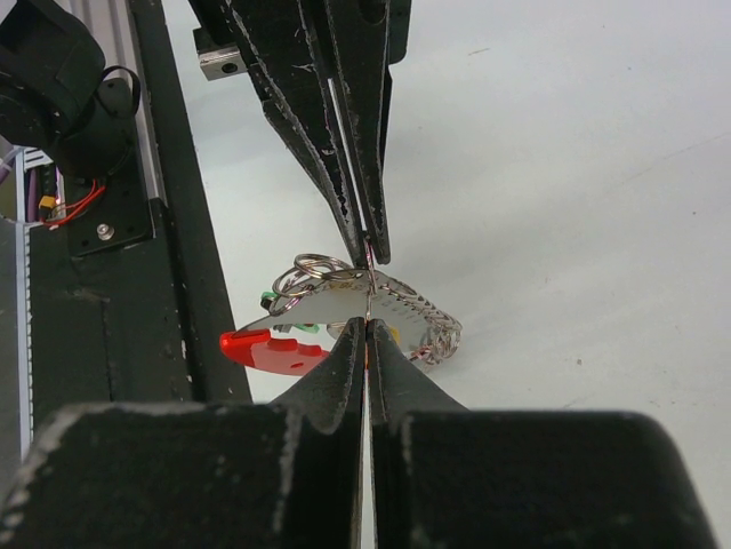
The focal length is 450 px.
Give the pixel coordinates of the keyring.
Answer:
[383,300]

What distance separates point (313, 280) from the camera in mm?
164

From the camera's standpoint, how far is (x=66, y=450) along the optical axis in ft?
0.107

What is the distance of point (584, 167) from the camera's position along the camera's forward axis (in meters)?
0.416

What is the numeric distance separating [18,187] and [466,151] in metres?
0.429

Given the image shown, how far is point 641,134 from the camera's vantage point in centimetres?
42.8

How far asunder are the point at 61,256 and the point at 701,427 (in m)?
0.536

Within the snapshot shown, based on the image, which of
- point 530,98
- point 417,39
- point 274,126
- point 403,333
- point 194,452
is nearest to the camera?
point 194,452

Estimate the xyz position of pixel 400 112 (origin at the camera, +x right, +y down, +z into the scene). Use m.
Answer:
(0.030, -0.165, 0.447)

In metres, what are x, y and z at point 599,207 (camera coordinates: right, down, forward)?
(0.206, -0.063, 0.399)

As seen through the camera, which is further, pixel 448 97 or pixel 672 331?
pixel 448 97

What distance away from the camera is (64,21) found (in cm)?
31.8

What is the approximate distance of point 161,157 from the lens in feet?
1.448

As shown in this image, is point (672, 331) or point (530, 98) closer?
point (672, 331)

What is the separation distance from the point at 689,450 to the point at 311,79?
363 millimetres

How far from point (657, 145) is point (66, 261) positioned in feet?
1.811

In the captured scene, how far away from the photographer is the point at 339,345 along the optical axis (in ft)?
0.375

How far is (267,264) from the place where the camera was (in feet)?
1.266
